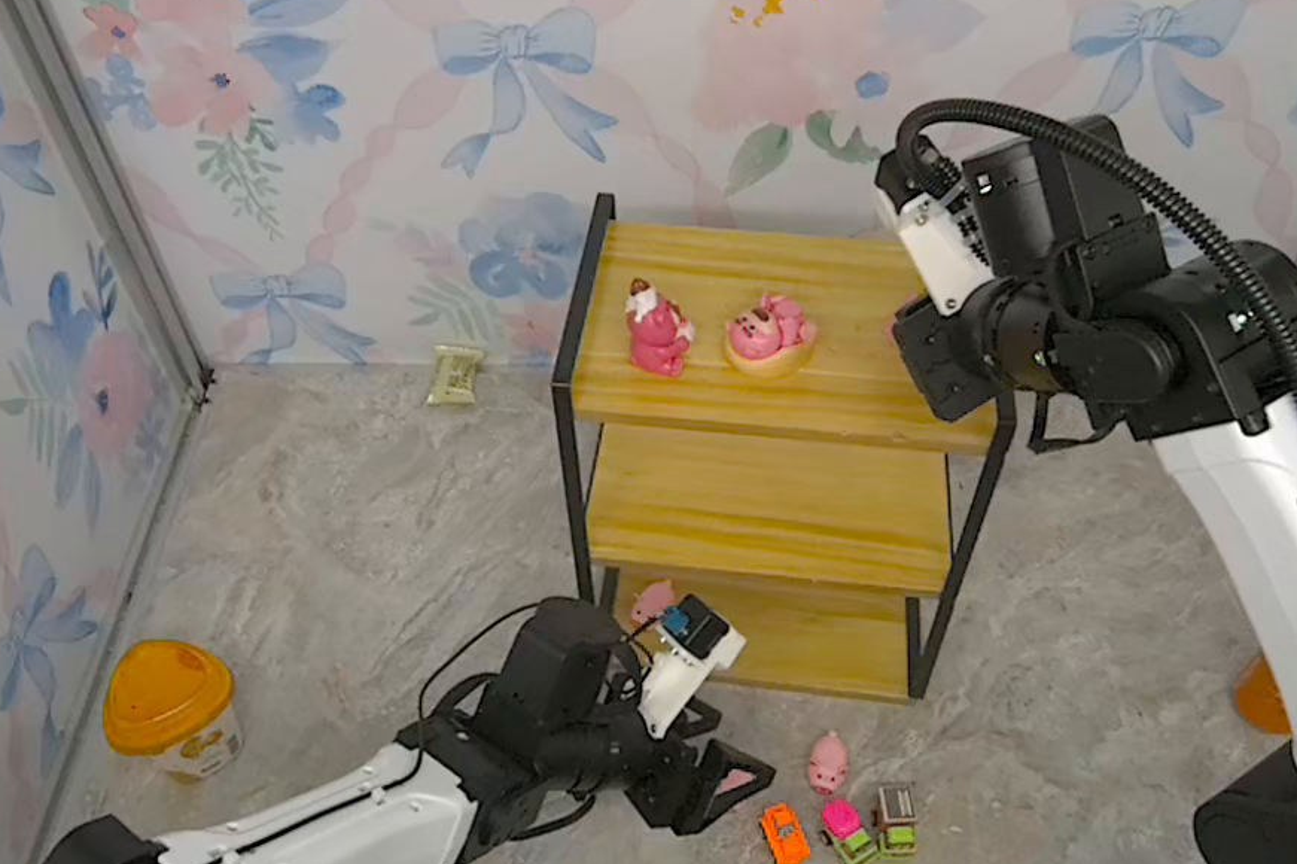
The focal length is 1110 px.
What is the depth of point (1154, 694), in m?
0.981
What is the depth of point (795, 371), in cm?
74.8
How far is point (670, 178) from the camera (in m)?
1.071
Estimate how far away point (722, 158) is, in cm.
105.7
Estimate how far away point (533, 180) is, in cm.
107.3
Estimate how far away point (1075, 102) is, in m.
1.008
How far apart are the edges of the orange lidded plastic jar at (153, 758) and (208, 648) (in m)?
0.089
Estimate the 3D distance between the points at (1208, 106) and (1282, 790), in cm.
72.4
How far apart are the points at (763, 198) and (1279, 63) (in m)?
0.467
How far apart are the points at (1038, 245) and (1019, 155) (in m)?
0.041
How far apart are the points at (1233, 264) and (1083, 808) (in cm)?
61.0
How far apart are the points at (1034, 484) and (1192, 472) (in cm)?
67.3
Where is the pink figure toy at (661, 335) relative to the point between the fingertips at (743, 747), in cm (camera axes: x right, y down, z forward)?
-6.1, -29.1, -11.2
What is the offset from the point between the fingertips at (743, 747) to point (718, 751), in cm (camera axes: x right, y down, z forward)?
-2.3, -1.8, -8.9
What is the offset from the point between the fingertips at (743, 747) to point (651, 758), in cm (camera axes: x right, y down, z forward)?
-6.8, -1.1, -8.2
